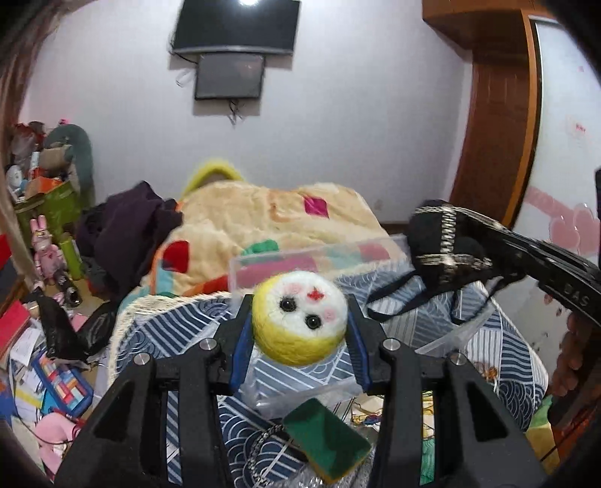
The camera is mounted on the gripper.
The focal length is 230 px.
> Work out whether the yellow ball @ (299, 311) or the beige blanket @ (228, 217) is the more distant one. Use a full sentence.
From the camera's viewpoint, the farther of the yellow ball @ (299, 311) and the beige blanket @ (228, 217) is the beige blanket.
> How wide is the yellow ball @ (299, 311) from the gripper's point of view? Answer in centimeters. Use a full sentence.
The yellow ball @ (299, 311) has a width of 4.2 cm.
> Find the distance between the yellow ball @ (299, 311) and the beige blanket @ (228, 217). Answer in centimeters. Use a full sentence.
The direct distance between the yellow ball @ (299, 311) and the beige blanket @ (228, 217) works out to 60.5 cm.
